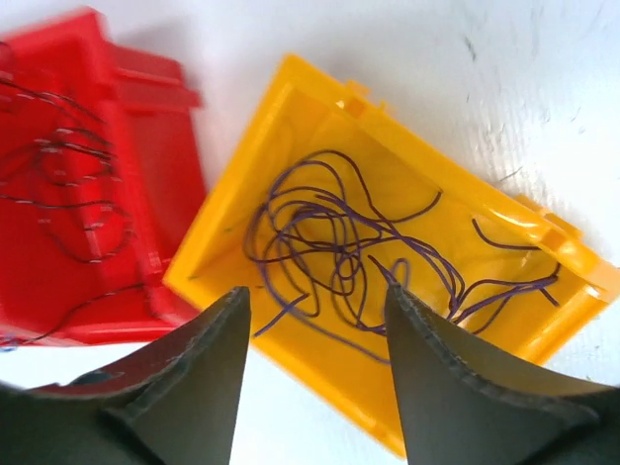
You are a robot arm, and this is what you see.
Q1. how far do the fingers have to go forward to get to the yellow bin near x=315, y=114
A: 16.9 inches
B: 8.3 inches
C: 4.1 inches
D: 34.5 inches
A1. C

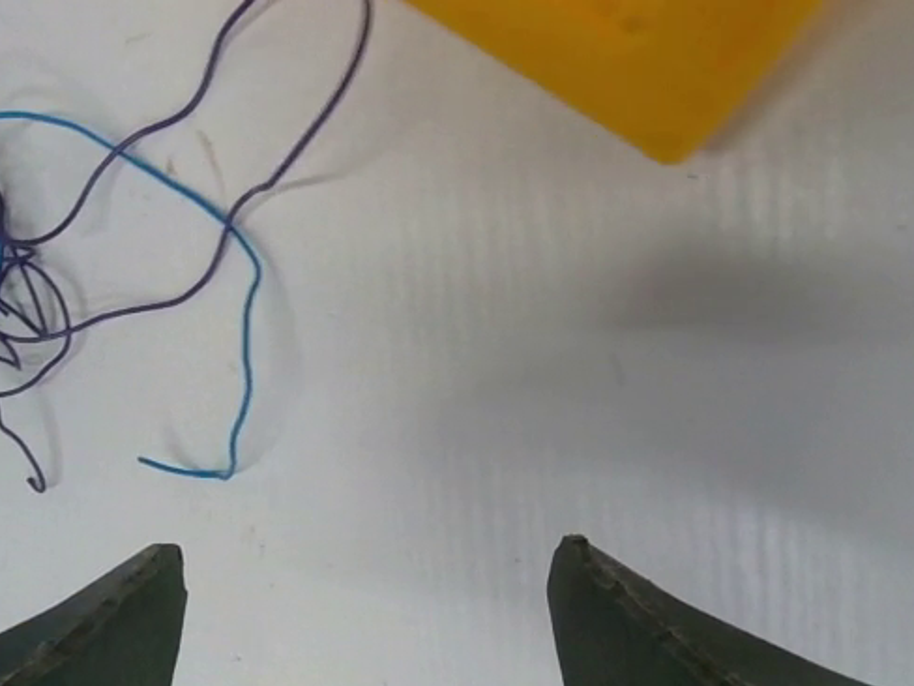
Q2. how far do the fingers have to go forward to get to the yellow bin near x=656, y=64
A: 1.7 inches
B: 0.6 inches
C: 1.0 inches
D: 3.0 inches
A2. A

